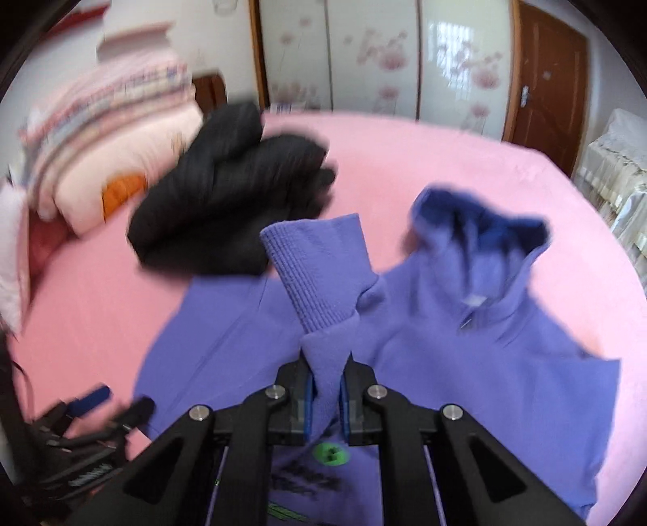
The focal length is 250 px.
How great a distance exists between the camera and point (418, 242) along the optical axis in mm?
335

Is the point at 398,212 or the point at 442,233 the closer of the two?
the point at 442,233

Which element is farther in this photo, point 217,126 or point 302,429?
point 217,126

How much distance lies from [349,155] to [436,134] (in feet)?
1.740

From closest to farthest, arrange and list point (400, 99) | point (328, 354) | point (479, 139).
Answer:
1. point (328, 354)
2. point (479, 139)
3. point (400, 99)

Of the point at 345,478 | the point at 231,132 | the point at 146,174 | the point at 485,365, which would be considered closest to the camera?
the point at 345,478

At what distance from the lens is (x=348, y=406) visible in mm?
74

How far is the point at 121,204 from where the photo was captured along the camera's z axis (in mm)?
524

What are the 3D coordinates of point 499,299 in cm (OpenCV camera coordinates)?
(19.9, 2.4, 22.7)

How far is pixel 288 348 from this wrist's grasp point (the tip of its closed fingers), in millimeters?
96

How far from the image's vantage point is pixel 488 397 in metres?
0.160

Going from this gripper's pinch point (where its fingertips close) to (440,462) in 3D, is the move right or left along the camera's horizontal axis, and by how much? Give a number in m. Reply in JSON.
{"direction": "right", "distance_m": 0.034}

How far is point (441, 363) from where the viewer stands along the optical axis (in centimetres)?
18.7

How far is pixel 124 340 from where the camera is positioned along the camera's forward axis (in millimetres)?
235

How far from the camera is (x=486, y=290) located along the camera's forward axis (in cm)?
24.3

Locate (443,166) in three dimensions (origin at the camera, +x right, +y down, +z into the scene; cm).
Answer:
(31.6, -29.4, 55.0)

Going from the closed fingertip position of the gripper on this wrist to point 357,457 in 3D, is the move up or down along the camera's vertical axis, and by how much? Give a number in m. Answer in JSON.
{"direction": "down", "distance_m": 0.096}

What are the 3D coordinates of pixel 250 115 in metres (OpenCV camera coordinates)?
(-0.112, -0.247, 0.304)

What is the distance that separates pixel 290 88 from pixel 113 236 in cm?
198.2

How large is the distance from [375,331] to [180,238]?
270mm

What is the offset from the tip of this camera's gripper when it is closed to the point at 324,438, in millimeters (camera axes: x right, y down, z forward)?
(-1, 85, 29)

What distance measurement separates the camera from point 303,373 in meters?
0.088

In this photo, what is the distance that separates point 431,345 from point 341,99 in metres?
2.044

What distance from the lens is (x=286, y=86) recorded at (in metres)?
1.649

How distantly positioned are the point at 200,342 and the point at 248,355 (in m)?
0.055

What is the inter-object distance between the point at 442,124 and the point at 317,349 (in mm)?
1995

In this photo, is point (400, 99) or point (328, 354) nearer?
point (328, 354)
